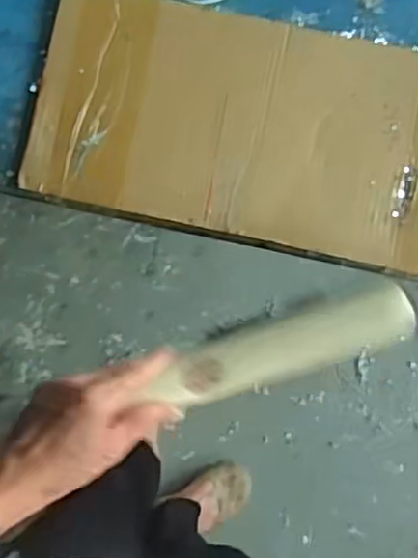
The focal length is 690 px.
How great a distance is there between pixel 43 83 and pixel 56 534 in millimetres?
508

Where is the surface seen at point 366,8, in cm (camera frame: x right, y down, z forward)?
(15.5, -26.8, 66.0)

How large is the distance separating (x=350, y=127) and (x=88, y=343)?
817 mm

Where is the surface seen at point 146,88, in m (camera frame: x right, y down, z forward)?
(-0.060, -0.183, 0.638)

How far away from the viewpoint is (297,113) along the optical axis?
64.5 centimetres

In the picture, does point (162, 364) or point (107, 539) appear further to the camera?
point (107, 539)

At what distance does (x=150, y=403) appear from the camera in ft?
1.703

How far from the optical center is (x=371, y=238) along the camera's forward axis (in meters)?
0.650

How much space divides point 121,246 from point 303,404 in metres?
0.450

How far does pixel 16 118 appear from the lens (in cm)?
64.3

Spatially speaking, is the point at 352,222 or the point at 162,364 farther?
the point at 352,222

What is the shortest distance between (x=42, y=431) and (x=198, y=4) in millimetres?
417

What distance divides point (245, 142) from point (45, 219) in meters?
0.777

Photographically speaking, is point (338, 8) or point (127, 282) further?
point (127, 282)

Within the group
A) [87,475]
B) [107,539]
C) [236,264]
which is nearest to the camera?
[87,475]

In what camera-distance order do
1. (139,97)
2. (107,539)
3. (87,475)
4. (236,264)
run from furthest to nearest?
(236,264) → (107,539) → (139,97) → (87,475)

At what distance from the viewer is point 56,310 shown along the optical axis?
1.336m

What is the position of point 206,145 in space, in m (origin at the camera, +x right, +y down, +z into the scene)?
(-0.004, -0.128, 0.641)

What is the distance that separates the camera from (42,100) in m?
0.639

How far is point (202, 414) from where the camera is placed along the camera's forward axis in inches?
52.11

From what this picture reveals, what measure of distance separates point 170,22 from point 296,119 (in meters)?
0.154

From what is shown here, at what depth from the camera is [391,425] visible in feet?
4.431

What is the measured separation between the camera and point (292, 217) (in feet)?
2.138
